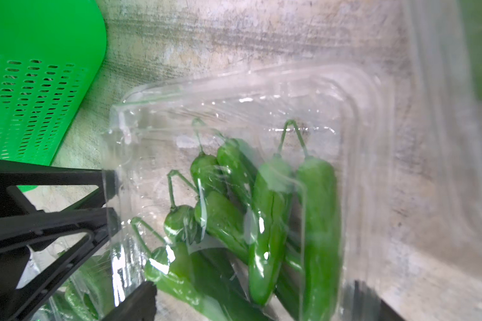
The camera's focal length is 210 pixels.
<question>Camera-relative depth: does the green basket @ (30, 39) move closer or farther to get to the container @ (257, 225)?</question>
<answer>Closer</answer>
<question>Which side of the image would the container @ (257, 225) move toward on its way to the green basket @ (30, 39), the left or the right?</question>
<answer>Left</answer>
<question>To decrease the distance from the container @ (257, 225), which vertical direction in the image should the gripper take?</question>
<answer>Up</answer>
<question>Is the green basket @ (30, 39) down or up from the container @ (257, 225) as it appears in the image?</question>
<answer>Up</answer>
